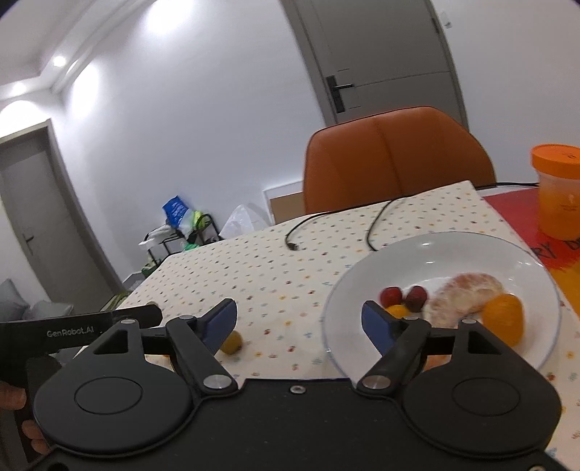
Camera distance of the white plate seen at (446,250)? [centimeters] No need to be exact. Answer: 26
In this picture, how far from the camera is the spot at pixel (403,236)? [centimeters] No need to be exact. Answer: 36
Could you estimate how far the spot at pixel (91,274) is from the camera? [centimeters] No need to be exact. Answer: 219
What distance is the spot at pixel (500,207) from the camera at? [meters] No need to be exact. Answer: 0.34
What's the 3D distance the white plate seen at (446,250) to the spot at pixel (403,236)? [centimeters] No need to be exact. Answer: 10
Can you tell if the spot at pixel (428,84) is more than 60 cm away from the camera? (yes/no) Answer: Yes
